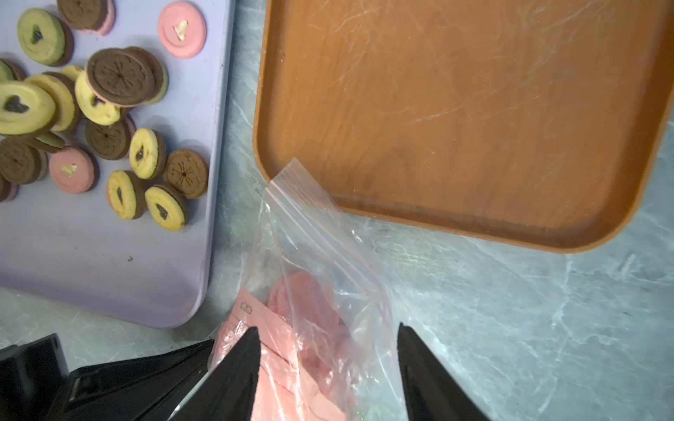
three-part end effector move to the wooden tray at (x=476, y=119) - right by 3.5 inches, up by 2.7 inches, forward by 3.5 inches
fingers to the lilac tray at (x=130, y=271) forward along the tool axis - 3.0 inches
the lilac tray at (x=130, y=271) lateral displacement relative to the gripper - left by 6.1 inches
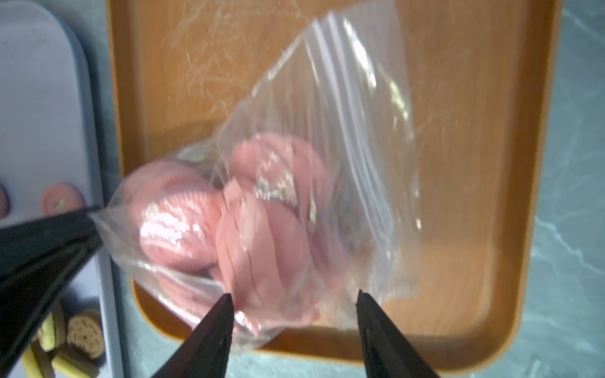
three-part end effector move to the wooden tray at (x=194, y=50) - left by 2.4 inches, up by 3.9 inches, forward by 3.3 inches
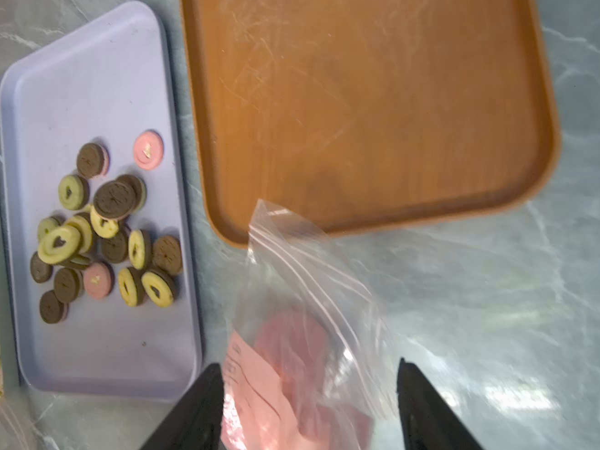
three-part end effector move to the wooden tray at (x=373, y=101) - right by 1.5 inches, up by 2.2 inches, forward by 5.6 inches
